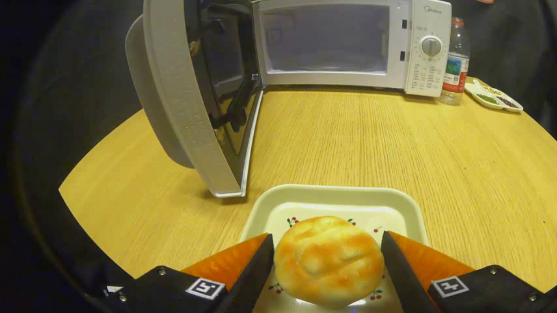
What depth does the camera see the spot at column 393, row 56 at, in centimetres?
30.3 centimetres.
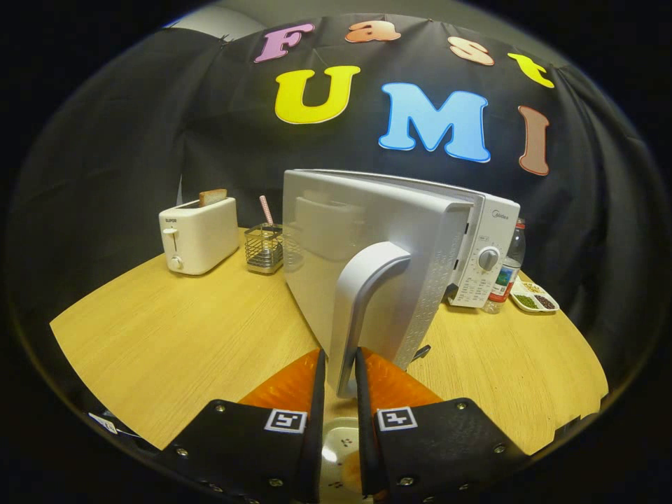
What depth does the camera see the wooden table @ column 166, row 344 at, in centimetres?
24.9 centimetres.
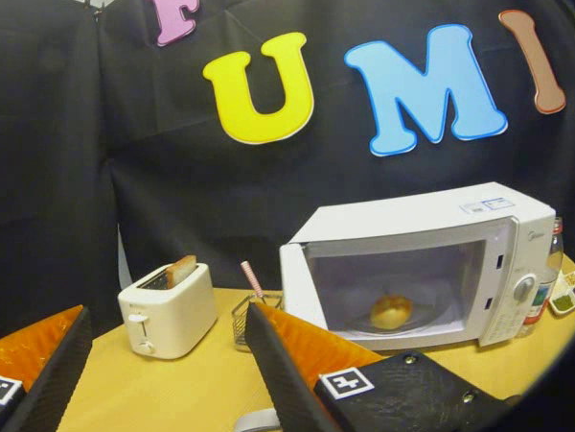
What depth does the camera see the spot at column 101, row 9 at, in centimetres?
84.5 centimetres.
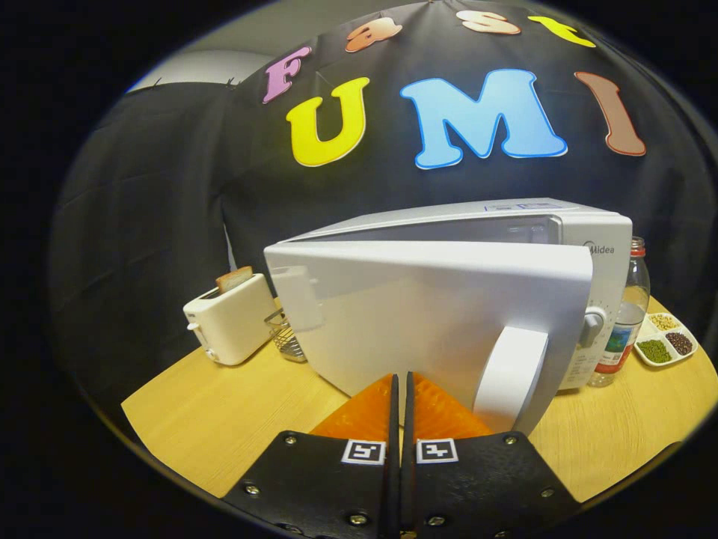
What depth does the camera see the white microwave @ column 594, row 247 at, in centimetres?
11.8 centimetres.
